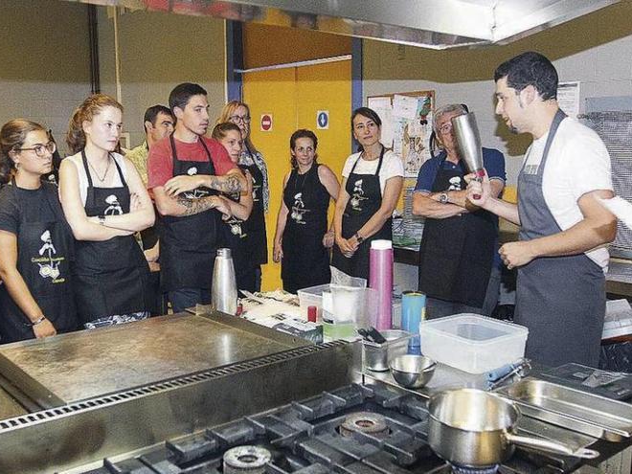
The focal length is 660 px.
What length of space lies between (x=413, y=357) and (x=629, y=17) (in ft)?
8.46

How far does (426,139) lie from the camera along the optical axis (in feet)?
13.9

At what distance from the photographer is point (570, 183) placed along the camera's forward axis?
7.32 feet

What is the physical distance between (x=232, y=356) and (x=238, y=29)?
4.55 meters

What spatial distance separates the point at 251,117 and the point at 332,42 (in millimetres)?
1160

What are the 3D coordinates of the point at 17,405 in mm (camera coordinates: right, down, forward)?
(-604, 341, 1307)

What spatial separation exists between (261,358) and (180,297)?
6.15ft

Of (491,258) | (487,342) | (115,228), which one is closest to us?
(487,342)

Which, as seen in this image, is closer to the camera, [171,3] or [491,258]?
[171,3]

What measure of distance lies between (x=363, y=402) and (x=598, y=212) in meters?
1.18

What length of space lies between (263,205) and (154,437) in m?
2.97

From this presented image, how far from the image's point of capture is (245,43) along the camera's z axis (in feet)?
18.2

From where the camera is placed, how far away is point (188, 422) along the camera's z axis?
4.16ft

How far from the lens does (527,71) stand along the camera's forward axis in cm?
235

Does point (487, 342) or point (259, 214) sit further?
point (259, 214)

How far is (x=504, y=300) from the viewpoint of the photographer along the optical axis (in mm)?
3863

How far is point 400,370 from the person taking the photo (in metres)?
1.51

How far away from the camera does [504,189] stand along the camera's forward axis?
3.62m

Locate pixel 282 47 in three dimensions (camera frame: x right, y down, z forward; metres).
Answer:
(-0.27, -1.51, 5.23)

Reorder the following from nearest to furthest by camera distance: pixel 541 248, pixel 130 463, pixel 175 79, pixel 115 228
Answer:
1. pixel 130 463
2. pixel 541 248
3. pixel 115 228
4. pixel 175 79

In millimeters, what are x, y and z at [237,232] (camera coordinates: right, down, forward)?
(-419, -26, 3504)

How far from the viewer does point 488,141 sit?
394cm

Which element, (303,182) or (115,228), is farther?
(303,182)
